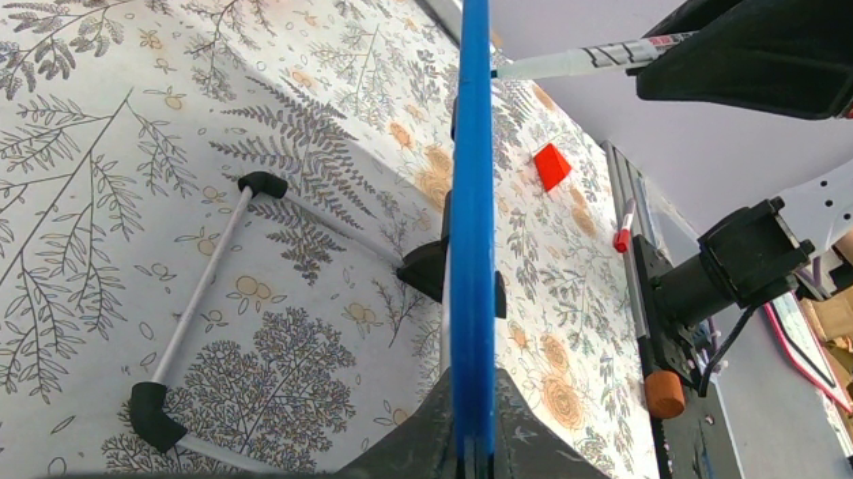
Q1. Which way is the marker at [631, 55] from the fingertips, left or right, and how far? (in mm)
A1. 61 millimeters to the right

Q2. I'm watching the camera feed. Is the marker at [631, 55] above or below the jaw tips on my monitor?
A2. above

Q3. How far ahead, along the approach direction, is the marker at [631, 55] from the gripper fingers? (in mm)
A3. about 144 millimeters

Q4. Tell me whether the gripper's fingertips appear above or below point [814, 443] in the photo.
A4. above

